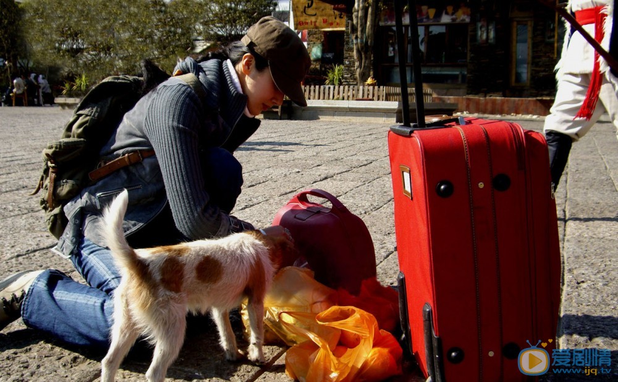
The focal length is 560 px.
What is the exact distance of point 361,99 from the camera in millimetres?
14219

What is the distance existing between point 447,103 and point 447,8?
21.2 feet

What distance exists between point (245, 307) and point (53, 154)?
98 cm

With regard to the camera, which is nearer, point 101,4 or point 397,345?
point 397,345

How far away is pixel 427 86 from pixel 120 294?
62.9ft

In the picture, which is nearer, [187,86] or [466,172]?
[466,172]

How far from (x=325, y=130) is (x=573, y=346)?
8.72m

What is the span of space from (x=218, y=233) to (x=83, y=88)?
63.0 ft

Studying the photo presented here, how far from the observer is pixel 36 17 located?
2744 centimetres

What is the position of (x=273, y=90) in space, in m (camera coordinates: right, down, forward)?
(-0.15, -0.43, 2.38)

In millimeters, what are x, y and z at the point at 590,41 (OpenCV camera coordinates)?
(1172, -623, 2324)

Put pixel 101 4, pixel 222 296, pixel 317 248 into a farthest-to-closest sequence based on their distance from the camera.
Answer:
pixel 101 4 > pixel 317 248 > pixel 222 296

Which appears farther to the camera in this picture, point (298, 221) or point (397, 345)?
point (298, 221)

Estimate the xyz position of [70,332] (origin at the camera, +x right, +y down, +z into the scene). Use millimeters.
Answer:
(-923, 546, 2162)

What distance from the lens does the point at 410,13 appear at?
185cm

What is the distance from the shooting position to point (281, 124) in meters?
12.1

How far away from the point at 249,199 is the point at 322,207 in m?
2.14

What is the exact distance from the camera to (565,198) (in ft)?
15.6

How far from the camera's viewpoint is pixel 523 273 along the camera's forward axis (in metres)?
1.75

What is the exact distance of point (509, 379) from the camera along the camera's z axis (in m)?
1.80

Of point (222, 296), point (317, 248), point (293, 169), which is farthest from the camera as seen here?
point (293, 169)

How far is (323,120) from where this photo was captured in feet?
44.1

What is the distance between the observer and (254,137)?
940 centimetres
